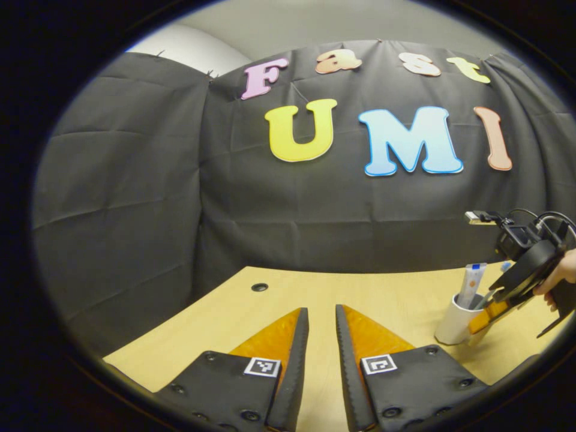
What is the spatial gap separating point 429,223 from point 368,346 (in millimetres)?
749

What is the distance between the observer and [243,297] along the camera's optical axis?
1.903ft

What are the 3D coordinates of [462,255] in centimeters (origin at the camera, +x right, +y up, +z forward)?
(72.9, -18.6, 54.4)

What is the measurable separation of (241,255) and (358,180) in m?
0.689

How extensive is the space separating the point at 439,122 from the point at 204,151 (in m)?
1.251

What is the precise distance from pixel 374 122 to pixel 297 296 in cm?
83.8

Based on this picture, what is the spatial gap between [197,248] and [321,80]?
1266 millimetres

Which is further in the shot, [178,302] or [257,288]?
[178,302]

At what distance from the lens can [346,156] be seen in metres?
0.735

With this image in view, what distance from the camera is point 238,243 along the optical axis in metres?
0.948

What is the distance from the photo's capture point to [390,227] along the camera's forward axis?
0.677m

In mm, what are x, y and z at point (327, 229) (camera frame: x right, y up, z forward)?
(163, -63, 774)

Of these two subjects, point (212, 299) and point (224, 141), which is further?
point (224, 141)

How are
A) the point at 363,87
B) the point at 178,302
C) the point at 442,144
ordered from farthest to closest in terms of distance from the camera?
1. the point at 178,302
2. the point at 363,87
3. the point at 442,144

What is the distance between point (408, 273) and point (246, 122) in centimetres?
113.3

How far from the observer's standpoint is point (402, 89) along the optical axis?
23.98 inches

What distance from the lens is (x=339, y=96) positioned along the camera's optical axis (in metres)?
0.732

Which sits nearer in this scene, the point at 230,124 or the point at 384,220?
the point at 384,220

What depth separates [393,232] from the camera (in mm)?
673

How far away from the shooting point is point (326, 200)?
2.537ft

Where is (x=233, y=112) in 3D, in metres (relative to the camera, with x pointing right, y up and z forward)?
(-0.345, 0.688, 0.956)

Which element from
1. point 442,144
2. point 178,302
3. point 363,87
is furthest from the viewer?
point 178,302

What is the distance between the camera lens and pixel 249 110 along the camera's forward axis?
0.914 m
